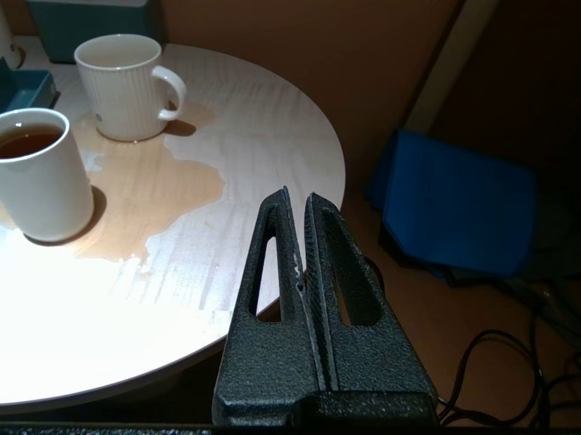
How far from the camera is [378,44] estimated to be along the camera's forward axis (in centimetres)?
69.6

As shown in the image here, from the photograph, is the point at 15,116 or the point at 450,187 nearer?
the point at 15,116

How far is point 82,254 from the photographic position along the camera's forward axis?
341 millimetres

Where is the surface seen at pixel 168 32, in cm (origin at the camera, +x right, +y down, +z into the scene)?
(-21.3, -32.3, 66.8)

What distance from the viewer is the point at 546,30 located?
1.985 feet

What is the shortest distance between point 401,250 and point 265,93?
0.345m

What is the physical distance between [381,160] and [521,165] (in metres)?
0.278

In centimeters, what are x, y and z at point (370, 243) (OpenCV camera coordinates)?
(14.6, 4.8, 72.8)

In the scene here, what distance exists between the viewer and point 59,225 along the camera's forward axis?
331mm

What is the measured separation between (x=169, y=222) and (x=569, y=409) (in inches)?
23.71

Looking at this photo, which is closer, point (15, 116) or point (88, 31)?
point (15, 116)

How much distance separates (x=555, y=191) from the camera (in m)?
0.718

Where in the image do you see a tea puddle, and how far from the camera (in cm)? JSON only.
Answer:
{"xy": [155, 180], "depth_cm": 41.6}

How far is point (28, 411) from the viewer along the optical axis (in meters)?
0.258

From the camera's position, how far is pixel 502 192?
0.696 metres

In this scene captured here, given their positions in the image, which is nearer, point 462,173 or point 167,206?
point 167,206

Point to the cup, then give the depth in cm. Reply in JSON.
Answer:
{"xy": [124, 84], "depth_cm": 40.6}

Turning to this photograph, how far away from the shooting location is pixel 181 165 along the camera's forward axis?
436 mm

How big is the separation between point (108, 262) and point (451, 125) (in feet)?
2.220
